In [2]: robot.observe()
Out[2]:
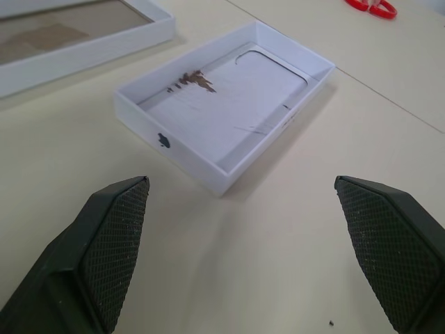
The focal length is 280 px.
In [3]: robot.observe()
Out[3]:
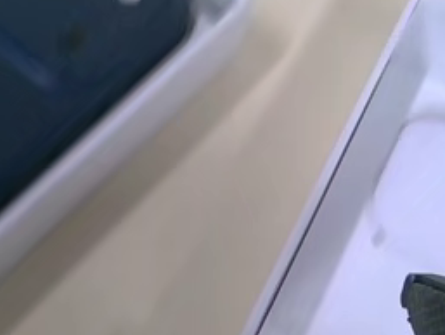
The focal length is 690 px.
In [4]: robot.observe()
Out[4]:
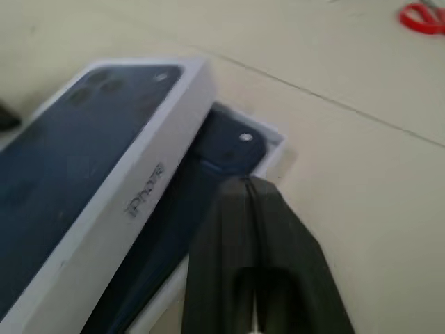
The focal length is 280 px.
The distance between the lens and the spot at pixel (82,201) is 105 millimetres.
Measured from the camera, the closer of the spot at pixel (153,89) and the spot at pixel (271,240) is the spot at pixel (271,240).
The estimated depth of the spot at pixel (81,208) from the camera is 103 millimetres.
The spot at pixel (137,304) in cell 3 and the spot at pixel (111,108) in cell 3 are 46 millimetres apart.
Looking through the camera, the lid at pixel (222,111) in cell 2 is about 225 millimetres away.
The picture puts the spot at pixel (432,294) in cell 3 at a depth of 100 millimetres.
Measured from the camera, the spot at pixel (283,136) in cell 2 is 224 millimetres away.
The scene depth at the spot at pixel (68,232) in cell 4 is 111 millimetres.
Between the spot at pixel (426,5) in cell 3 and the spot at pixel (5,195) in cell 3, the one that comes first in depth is the spot at pixel (5,195) in cell 3.
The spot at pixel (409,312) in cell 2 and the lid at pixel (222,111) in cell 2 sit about 184 millimetres from each other.
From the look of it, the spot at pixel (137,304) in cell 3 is 154 millimetres from the camera.
